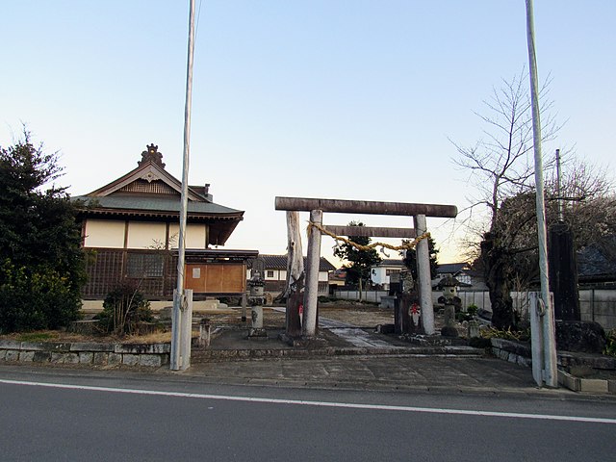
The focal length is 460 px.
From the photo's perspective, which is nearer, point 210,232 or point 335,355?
point 335,355

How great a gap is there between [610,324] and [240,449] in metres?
14.3

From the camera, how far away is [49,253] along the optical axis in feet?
36.9

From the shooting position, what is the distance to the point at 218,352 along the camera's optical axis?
32.3 feet

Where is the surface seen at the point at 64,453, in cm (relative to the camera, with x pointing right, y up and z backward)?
(-228, -209, -427)

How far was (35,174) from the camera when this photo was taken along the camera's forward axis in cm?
1119

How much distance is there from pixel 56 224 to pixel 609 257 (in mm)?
20918

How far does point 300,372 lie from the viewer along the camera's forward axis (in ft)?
28.6

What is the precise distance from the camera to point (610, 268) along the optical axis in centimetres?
1972

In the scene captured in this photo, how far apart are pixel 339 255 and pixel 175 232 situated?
23531mm

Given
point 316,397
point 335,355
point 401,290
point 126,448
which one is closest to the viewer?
point 126,448

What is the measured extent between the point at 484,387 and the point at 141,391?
560cm

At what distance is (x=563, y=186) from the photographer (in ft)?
54.6

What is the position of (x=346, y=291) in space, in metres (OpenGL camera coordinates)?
(4.25, -6.56, -49.72)

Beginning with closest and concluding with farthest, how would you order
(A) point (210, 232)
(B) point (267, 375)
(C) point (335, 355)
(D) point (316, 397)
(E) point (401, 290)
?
(D) point (316, 397) → (B) point (267, 375) → (C) point (335, 355) → (E) point (401, 290) → (A) point (210, 232)

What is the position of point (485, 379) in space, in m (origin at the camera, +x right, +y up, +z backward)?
(3.20, -2.68, -8.23)

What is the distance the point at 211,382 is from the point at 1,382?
350 centimetres

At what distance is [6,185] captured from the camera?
35.3 feet

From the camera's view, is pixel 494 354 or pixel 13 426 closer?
pixel 13 426

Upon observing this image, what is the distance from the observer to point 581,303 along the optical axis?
16000 millimetres

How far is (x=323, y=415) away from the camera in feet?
19.1

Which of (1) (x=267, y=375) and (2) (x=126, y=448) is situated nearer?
(2) (x=126, y=448)

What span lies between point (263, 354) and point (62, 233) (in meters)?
5.82
